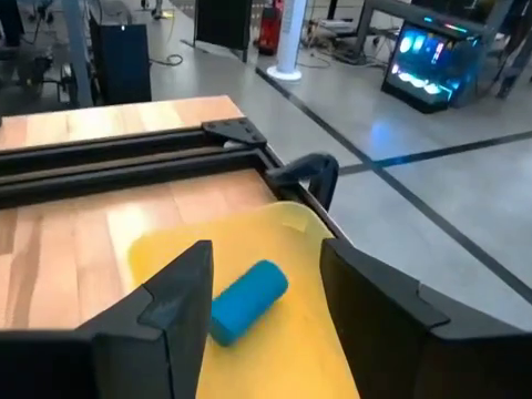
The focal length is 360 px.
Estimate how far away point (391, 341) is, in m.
0.068
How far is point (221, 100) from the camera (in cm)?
53.9
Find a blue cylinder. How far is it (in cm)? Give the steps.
Pixel: (248, 300)
Opposite edges: (230, 284), (260, 319)
Apparent size = sqrt((260 - 230)^2 + (319 - 284)^2) = 46 px
Actual size ≈ 3.0 cm
Distance from the camera = focal length * actual size / apparent size = 360 * 3.0 / 46 = 23.5 cm
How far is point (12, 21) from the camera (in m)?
2.566
